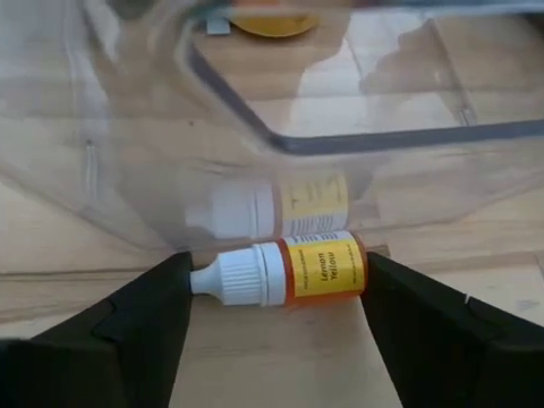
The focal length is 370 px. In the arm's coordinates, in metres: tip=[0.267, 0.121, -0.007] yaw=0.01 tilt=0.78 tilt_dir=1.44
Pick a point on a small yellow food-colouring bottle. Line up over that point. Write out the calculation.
Small yellow food-colouring bottle: pixel (304, 272)
Where the gripper would land: (278, 271)
Error right in the image ≈ 0.005 m
Error up in the image ≈ -0.003 m
Image right, in the arm's axes = (cos(yaw), sin(yaw)) = (cos(0.01), sin(0.01)) = (1.000, 0.010)
Image up, in the arm's axes = (-sin(yaw), cos(yaw)) = (-0.010, 1.000)
Move = error right × image right + error up × image up = 0.005 × (1.000, 0.010) + (-0.003) × (-0.010, 1.000) = (0.005, -0.003) m
New position = tip + move = (0.267, 0.121) + (0.005, -0.003) = (0.272, 0.118) m
Length of the move = √(0.005² + (-0.003)²) = 0.006 m
Lined up to begin with (within 0.02 m)? 0.006 < 0.02, so yes
